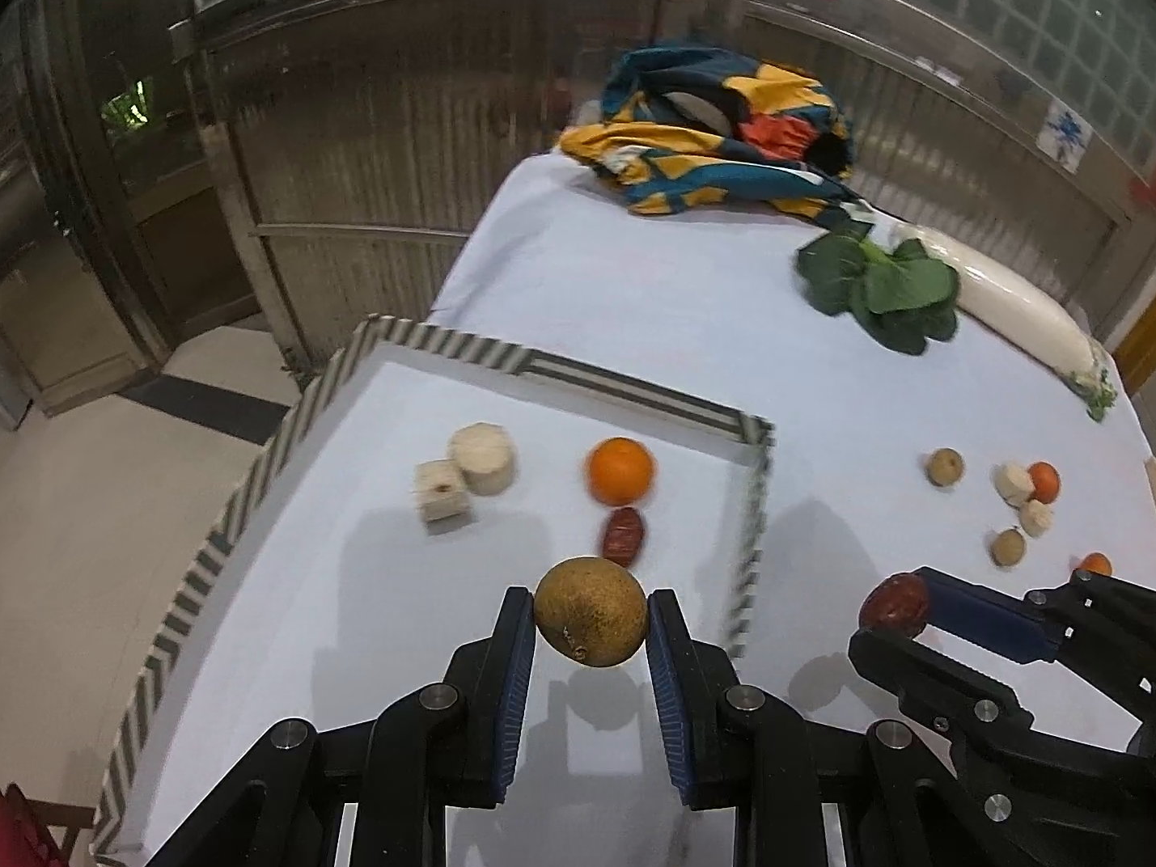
Prompt: Looking at the picture, what's the actual width of the brown round fruit at (x=591, y=610)?
Response: 2.6 centimeters

Prompt: What distance separates the striped tray at (x=586, y=383) from the camera?
Response: 24.8 centimeters

Prompt: The colourful cloth at (x=699, y=113) is how far from the camera?
Response: 41.5 centimeters

